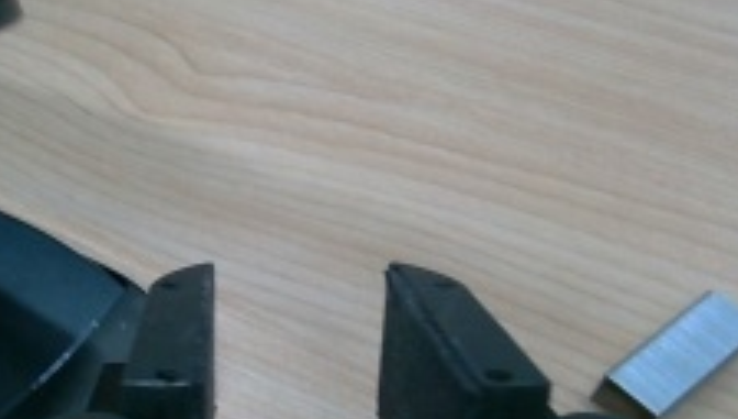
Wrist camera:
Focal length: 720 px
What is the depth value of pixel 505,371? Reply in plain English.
Pixel 505,371 sits about 7.7 centimeters away.
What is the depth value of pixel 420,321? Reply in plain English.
Pixel 420,321 sits about 8.9 centimeters away.
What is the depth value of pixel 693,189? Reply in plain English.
Pixel 693,189 sits about 20.7 centimeters away.
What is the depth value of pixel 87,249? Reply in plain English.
Pixel 87,249 sits about 18.0 centimeters away.
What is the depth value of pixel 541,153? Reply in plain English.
Pixel 541,153 sits about 21.5 centimeters away.
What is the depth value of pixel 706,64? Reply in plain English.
Pixel 706,64 sits about 24.7 centimeters away.
